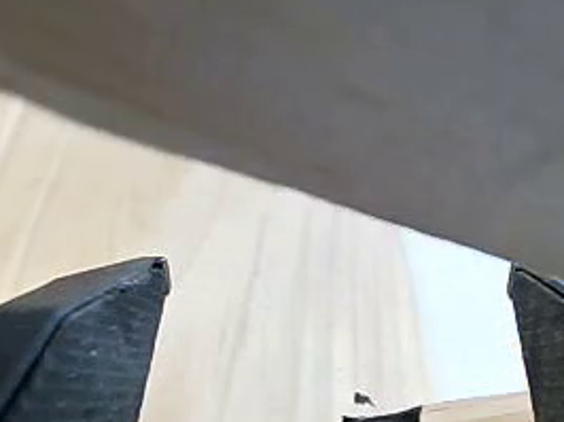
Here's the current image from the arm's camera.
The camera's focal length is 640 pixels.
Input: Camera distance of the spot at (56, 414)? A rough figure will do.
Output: The spot at (56, 414) sits about 0.07 m away.
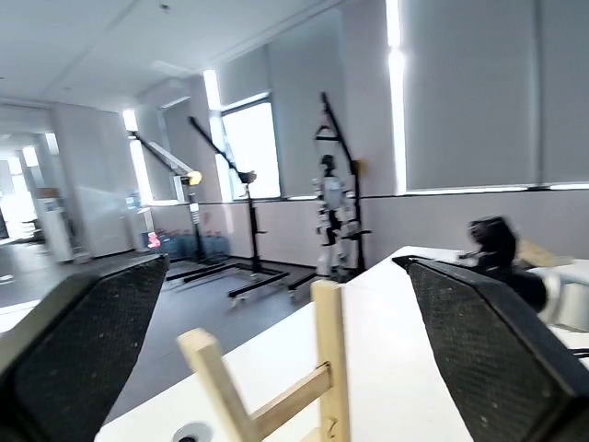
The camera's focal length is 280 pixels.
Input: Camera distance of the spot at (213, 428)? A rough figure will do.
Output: The spot at (213, 428) sits about 0.42 m away.
